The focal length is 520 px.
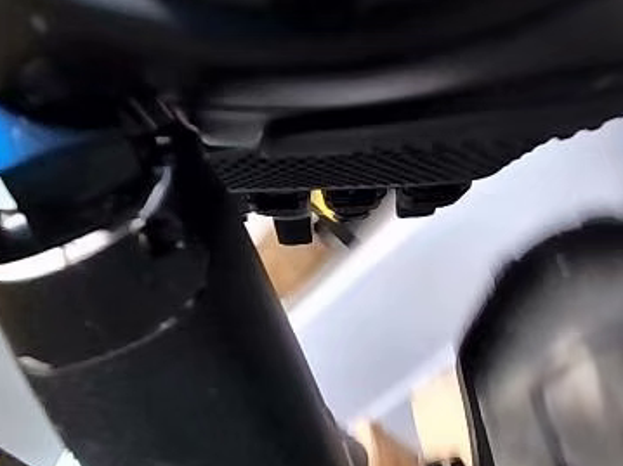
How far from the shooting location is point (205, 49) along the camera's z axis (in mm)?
53

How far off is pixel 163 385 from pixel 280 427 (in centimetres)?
1.6

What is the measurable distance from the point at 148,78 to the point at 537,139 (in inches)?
1.79

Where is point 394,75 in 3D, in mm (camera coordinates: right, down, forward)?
(8, -16, 57)

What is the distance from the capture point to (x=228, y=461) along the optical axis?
0.061 meters

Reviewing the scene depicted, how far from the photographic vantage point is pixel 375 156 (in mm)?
69

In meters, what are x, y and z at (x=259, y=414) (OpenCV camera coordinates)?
(-0.006, 0.023, 0.062)

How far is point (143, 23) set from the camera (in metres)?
0.052

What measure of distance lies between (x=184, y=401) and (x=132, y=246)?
0.019 m

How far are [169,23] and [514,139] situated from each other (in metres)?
0.041

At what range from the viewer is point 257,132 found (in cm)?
6.3

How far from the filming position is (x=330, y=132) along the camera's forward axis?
0.064 meters

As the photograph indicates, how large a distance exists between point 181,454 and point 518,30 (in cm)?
5.8

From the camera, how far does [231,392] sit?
6.0cm

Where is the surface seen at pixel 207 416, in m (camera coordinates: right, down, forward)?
(-0.012, 0.022, 0.059)

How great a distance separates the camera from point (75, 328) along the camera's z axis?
55mm

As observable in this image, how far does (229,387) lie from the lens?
0.197ft
